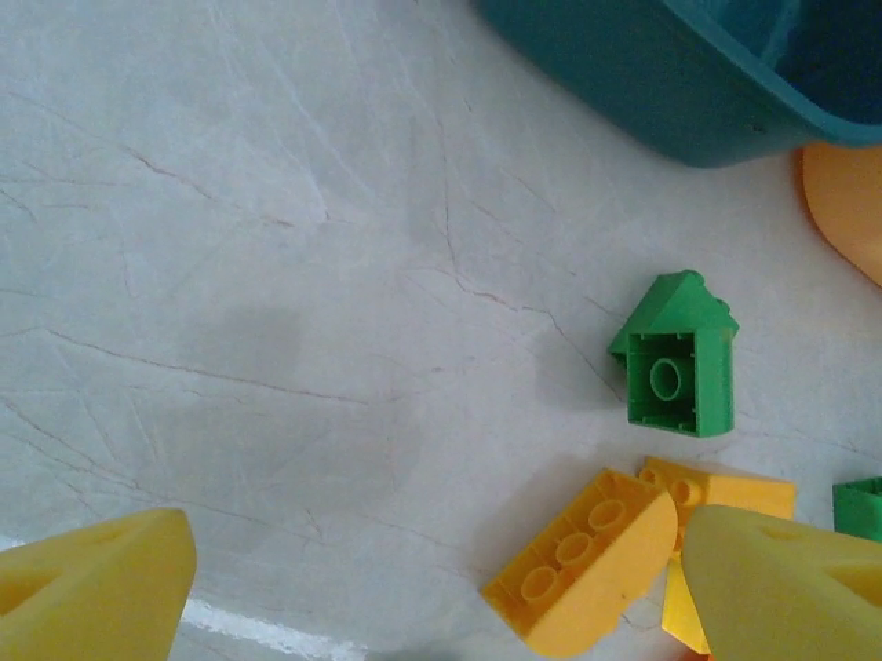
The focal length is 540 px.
To keep clear of the green lego at (678,371), should the operator jog the gripper to the left or right, as seen in the camera image?
=> left
Suppose a hand presses on the camera-view right side of the green lego at (678,371) and shoves it sideways; will the green lego at (678,371) go away from the gripper or toward the gripper?
=> toward the gripper
